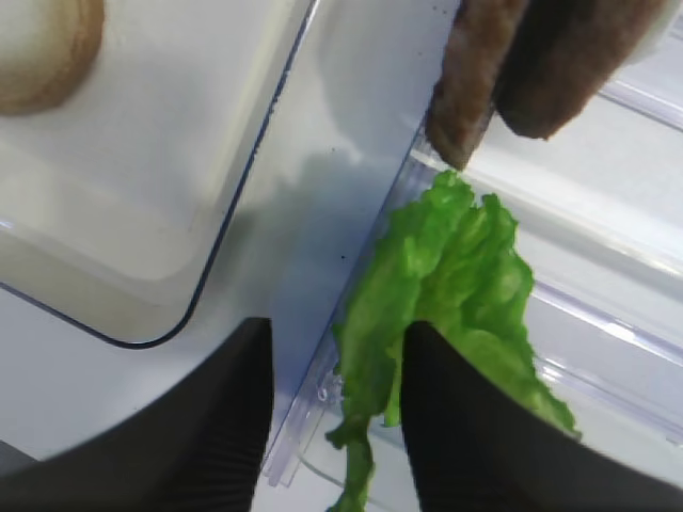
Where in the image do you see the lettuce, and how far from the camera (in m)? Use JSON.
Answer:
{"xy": [447, 308], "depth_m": 0.146}

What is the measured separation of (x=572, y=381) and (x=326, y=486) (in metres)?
0.12

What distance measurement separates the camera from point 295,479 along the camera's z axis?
23.8 cm

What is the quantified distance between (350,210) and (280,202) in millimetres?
30

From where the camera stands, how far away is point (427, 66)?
199mm

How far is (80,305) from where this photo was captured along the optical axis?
24.0 cm

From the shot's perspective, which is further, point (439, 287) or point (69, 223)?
point (69, 223)

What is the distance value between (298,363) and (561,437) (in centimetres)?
16.6

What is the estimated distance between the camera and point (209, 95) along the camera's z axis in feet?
0.70

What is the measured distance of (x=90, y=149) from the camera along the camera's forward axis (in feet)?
0.74

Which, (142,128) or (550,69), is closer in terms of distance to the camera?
(550,69)

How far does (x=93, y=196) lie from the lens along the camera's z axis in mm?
229

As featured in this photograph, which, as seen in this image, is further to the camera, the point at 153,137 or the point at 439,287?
the point at 153,137

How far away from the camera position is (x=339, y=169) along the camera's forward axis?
0.21m

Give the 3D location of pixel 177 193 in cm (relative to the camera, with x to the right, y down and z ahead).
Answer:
(-7.1, -2.0, 22.2)

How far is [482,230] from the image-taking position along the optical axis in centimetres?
14.2

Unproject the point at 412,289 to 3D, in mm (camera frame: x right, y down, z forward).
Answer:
(14, 10, 108)

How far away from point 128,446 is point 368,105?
164mm
